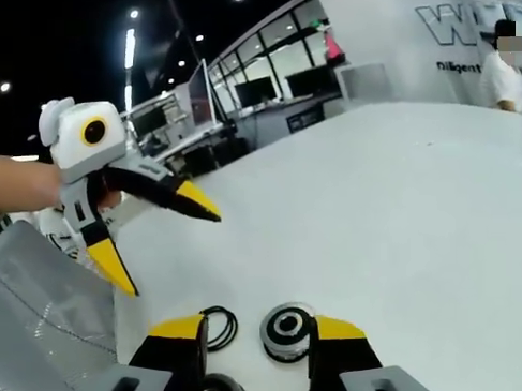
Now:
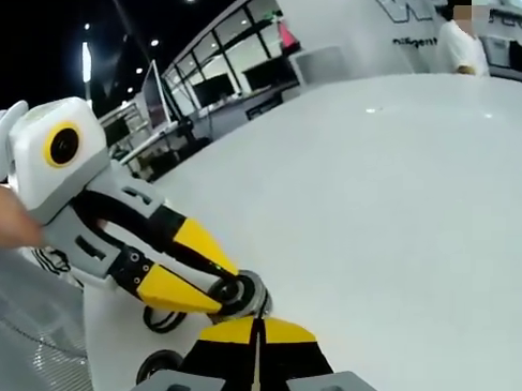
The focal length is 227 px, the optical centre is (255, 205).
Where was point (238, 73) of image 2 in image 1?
[281, 78]
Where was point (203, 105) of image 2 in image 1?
[243, 105]
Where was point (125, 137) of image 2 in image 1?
[162, 127]
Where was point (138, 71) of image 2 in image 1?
[181, 64]
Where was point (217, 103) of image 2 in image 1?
[257, 105]
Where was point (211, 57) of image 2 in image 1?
[255, 58]
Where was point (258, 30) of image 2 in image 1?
[304, 37]
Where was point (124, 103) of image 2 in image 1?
[164, 93]
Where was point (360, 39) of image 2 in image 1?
[405, 58]
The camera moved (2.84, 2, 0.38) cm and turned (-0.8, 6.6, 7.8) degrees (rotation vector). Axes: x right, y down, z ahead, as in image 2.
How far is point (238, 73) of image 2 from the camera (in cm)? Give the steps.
Match in image 1: (281, 78)
Lens distortion: too large to triangulate
Estimated depth: about 334.4 cm
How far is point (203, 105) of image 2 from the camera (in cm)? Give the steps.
Match in image 1: (243, 105)
Lens distortion: too large to triangulate
Estimated depth: about 231.8 cm
